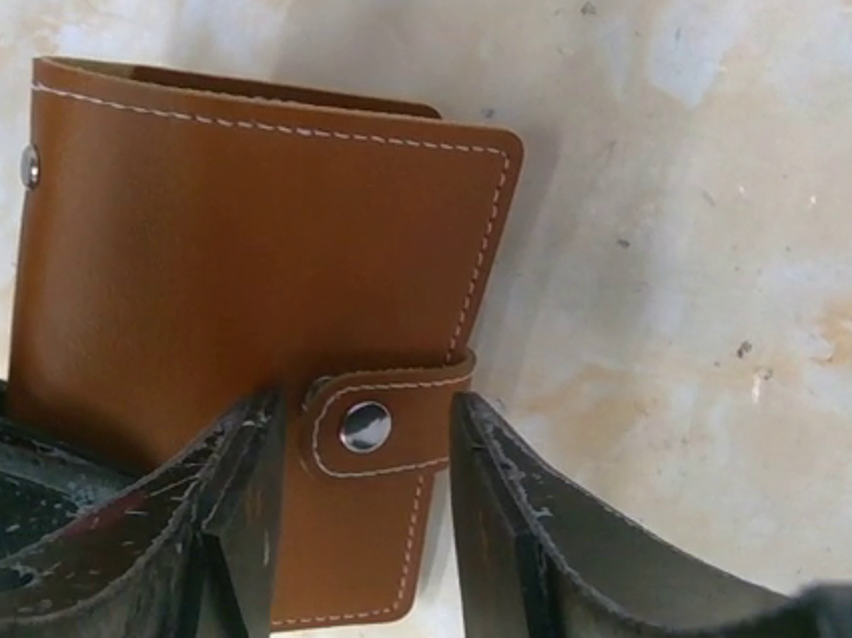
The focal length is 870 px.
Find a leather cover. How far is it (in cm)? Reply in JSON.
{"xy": [261, 219], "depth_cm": 13.3}
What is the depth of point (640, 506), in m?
0.166
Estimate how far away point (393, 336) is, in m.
0.152
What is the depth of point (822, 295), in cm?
15.0
